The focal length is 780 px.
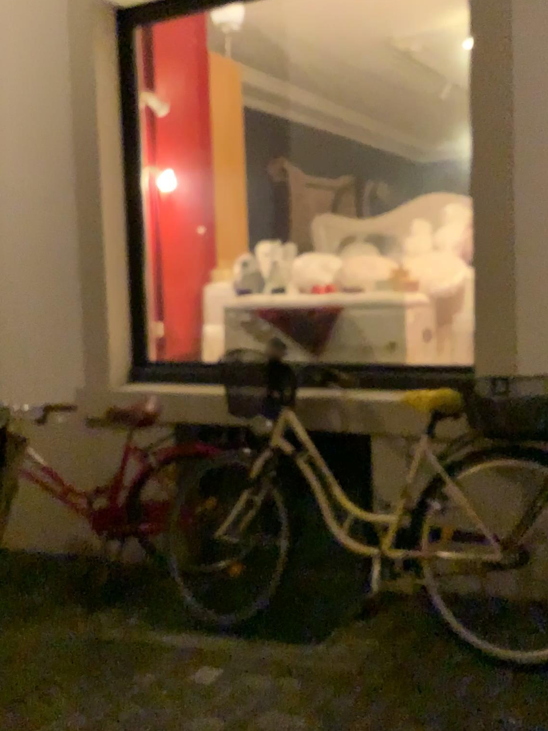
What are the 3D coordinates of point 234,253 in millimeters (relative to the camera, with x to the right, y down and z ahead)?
(-218, -608, 4256)

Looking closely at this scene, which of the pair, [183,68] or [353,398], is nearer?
[353,398]

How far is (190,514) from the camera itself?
11.8ft

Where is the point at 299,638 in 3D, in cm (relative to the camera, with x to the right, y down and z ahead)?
(10, 102, 300)

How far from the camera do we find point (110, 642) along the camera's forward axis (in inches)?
123

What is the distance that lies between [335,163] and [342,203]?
18 cm

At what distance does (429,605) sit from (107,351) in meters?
2.03

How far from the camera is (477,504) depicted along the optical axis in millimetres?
3015

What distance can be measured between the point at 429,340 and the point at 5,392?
92.9 inches

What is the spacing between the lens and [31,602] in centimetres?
357

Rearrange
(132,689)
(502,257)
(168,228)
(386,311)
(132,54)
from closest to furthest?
1. (132,689)
2. (502,257)
3. (386,311)
4. (132,54)
5. (168,228)

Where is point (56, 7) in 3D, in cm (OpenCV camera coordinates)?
(-111, -182, 391)

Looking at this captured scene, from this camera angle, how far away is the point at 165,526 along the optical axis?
364cm

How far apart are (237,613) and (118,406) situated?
1.22 metres

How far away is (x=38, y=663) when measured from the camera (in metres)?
3.01

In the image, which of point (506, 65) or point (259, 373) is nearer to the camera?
point (506, 65)

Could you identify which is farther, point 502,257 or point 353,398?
point 353,398

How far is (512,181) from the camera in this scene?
2.91m

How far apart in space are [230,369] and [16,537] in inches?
68.8

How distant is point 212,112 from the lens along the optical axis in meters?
4.25

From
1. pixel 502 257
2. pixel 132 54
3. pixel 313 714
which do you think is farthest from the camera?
pixel 132 54

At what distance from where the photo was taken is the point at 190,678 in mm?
2778

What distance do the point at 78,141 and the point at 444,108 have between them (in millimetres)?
1843
